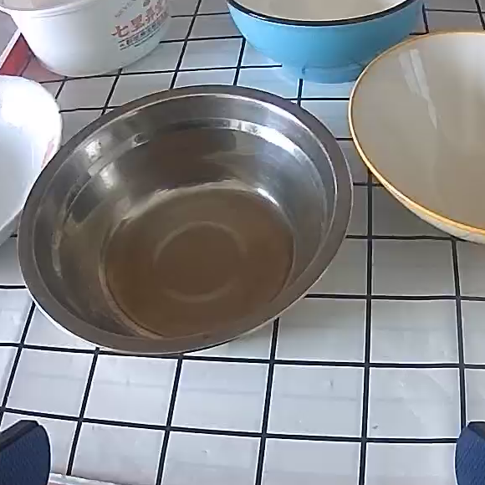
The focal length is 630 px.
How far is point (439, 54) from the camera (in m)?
0.339
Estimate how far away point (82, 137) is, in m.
0.345
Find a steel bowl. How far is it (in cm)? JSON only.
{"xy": [192, 214], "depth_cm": 36.9}
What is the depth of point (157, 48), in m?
0.482
